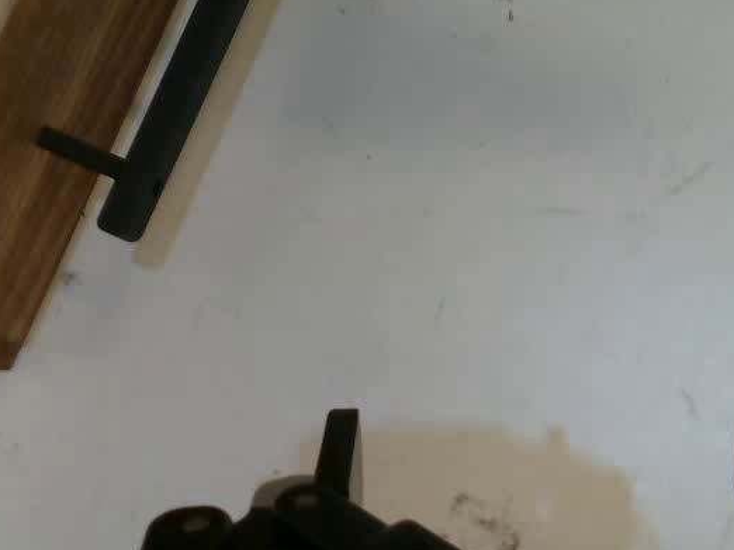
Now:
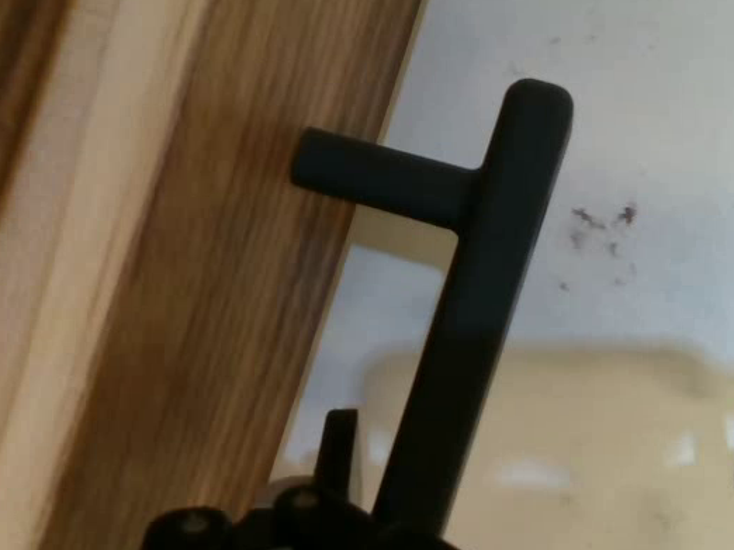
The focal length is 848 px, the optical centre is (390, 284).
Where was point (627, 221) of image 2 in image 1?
out of view
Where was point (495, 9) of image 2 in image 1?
out of view
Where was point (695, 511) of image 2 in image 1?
[395, 131]
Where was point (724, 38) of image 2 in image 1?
out of view
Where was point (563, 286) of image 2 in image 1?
[342, 11]
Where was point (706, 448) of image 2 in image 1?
[405, 99]
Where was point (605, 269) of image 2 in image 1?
[366, 3]
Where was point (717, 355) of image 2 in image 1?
[417, 51]
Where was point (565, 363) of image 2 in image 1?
[338, 53]
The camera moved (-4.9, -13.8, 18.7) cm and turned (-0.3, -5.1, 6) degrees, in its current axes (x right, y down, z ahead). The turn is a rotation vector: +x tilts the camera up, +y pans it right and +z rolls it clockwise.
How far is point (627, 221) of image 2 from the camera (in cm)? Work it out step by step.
Match in image 1: out of view, so can't triangulate
Depth by eye: about 23.7 cm
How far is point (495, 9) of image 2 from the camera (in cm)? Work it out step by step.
Match in image 1: out of view, so can't triangulate
Depth by eye: about 25.1 cm
